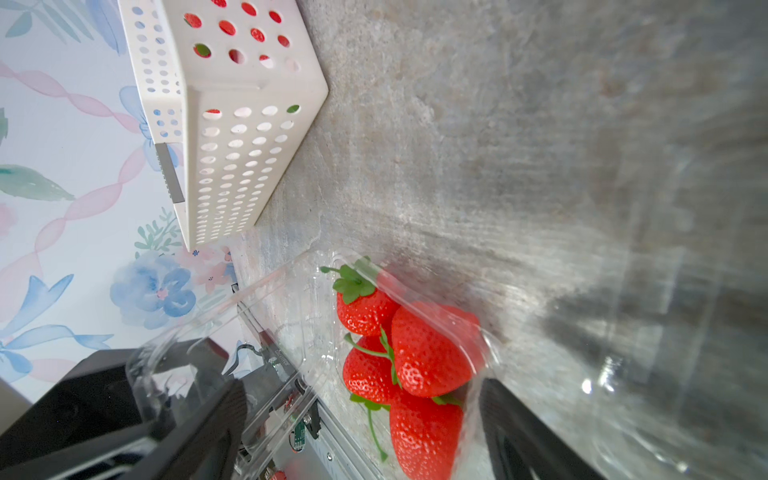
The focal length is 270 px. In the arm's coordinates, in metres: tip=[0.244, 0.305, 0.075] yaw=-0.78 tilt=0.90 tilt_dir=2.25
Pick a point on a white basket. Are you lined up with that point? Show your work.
White basket: at (249, 94)
Spot straight below the gripper: (441, 340)
Gap right in the picture ≈ -0.105 m
Gap up in the picture ≈ 0.096 m
Picture right, in the arm's axes = (cos(yaw), sin(yaw)) = (cos(-0.78), sin(-0.78)) = (0.711, -0.703)
Picture up, in the arm's axes = (-sin(yaw), cos(yaw)) = (0.703, 0.711)
Move = gap right × picture right + gap up × picture up = -0.105 × (0.711, -0.703) + 0.096 × (0.703, 0.711) = (-0.007, 0.142) m
Goal = tip + move = (0.244, 0.305) + (-0.007, 0.142) = (0.237, 0.447) m
Distance to move = √((-0.007)² + 0.142²) = 0.142 m
Lined up (within 0.02 m)? 0.142 ≥ 0.02, so no
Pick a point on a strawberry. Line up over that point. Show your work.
Strawberry: at (425, 425)
Spot straight below the gripper: (441, 340)
Gap right in the picture ≈ 0.002 m
Gap up in the picture ≈ -0.043 m
Picture right, in the arm's axes = (cos(yaw), sin(yaw)) = (cos(-0.78), sin(-0.78)) = (0.711, -0.703)
Picture up, in the arm's axes = (-sin(yaw), cos(yaw)) = (0.703, 0.711)
Move = gap right × picture right + gap up × picture up = 0.002 × (0.711, -0.703) + (-0.043) × (0.703, 0.711) = (-0.029, -0.032) m
Goal = tip + move = (0.244, 0.305) + (-0.029, -0.032) = (0.215, 0.273) m
Distance to move = √((-0.029)² + (-0.032)²) = 0.043 m
Already lined up (within 0.02 m)? 0.043 ≥ 0.02, so no
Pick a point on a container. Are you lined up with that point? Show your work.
Container: at (278, 315)
Spot straight below the gripper: (441, 340)
Gap right in the picture ≈ -0.274 m
Gap up in the picture ≈ -0.153 m, after correcting for the viewing angle (in raw pixels, the point is above the landing spot)
Picture right, in the arm's axes = (cos(yaw), sin(yaw)) = (cos(-0.78), sin(-0.78)) = (0.711, -0.703)
Picture up, in the arm's axes = (-sin(yaw), cos(yaw)) = (0.703, 0.711)
Move = gap right × picture right + gap up × picture up = -0.274 × (0.711, -0.703) + (-0.153) × (0.703, 0.711) = (-0.302, 0.084) m
Goal = tip + move = (0.244, 0.305) + (-0.302, 0.084) = (-0.058, 0.389) m
Distance to move = √((-0.302)² + 0.084²) = 0.313 m
Lined up (within 0.02 m)? 0.313 ≥ 0.02, so no
